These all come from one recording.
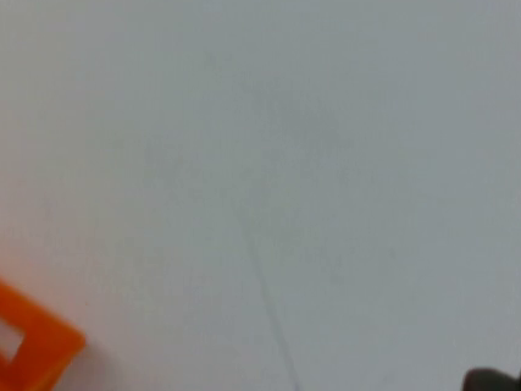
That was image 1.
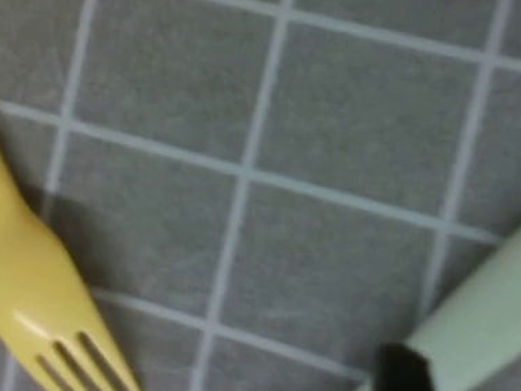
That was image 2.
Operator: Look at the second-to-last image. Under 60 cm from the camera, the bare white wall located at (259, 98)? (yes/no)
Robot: yes
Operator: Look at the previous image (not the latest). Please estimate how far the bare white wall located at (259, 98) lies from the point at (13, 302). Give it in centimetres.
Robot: 23.8 cm
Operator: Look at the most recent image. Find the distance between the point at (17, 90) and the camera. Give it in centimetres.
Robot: 21.3 cm
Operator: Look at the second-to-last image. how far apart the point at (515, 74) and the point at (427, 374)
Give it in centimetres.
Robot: 19.4 cm
